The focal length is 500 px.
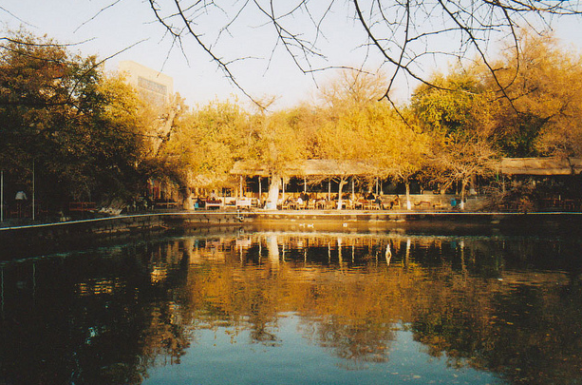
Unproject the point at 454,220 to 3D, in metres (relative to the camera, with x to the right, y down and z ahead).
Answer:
(10.09, 1.70, 30.76)

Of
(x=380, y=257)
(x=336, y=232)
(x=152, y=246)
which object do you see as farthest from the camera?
(x=336, y=232)

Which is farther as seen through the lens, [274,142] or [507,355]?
[274,142]

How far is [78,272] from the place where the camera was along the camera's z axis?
45.1 feet

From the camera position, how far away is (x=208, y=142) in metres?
37.1

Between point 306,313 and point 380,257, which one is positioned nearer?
point 306,313

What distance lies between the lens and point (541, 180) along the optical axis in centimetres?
3875

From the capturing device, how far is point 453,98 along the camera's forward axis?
39.7 metres

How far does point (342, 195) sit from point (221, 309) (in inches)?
1348

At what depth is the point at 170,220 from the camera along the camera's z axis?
3072 centimetres

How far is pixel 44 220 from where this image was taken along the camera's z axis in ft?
72.5

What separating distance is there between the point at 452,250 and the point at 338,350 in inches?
509

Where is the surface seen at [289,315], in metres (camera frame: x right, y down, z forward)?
(-0.03, 2.24, 9.11)

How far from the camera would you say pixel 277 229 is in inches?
1096

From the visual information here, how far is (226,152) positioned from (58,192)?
15.3m

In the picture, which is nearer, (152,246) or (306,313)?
(306,313)

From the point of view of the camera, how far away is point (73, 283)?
12.0m

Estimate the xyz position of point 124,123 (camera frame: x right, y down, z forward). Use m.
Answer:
(-8.52, -3.55, 25.62)

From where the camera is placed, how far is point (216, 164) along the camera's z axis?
122 feet

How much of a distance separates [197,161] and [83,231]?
13427mm

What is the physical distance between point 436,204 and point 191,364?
1373 inches

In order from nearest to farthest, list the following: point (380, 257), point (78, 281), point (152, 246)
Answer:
point (78, 281) < point (380, 257) < point (152, 246)

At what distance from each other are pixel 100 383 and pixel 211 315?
3249mm
